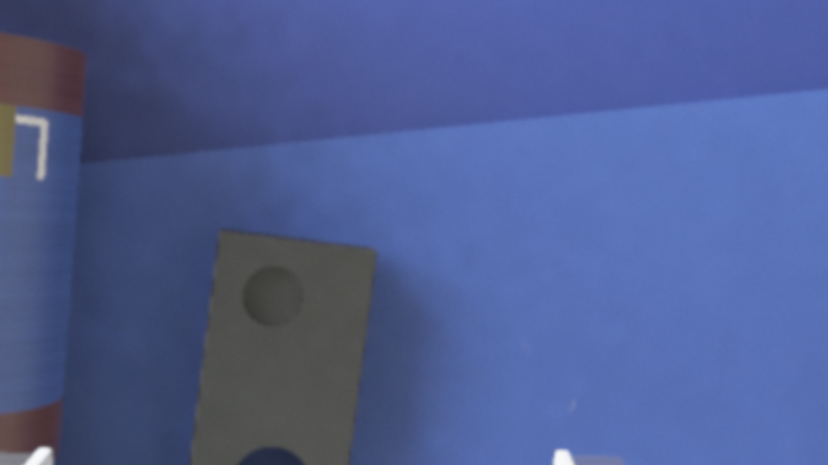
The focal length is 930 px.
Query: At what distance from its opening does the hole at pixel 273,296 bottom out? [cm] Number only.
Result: 0.4
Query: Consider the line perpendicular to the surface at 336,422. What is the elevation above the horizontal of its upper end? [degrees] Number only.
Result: 90
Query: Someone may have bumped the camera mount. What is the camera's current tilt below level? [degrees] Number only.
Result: 82
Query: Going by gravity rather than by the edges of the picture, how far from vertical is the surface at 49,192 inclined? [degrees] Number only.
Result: 30
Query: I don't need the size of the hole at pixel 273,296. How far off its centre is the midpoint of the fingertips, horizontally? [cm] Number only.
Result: 1.8
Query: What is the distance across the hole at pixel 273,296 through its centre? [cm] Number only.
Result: 1.5
